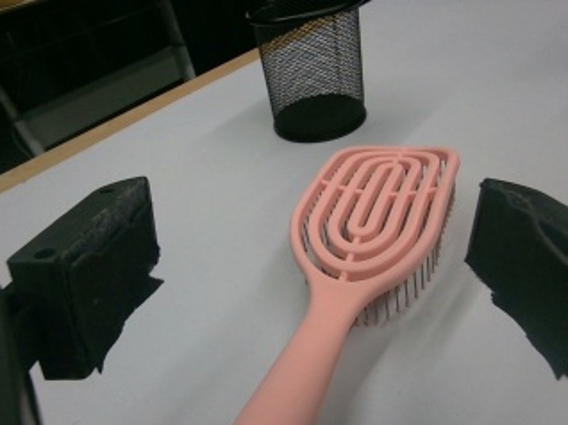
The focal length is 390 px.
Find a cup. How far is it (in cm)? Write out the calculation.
Pixel: (313, 75)
Opposite edges: (265, 71), (361, 71)
Size in pixels = 361 − 265 = 96 px
Actual size ≈ 7.8 cm
Distance from the camera = focal length × actual size / size in pixels = 390 × 7.8 / 96 = 31.7 cm
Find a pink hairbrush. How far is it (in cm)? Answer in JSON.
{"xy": [372, 222], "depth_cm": 18.7}
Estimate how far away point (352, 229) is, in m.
0.187
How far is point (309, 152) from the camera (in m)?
0.315
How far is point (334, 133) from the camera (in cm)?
32.4
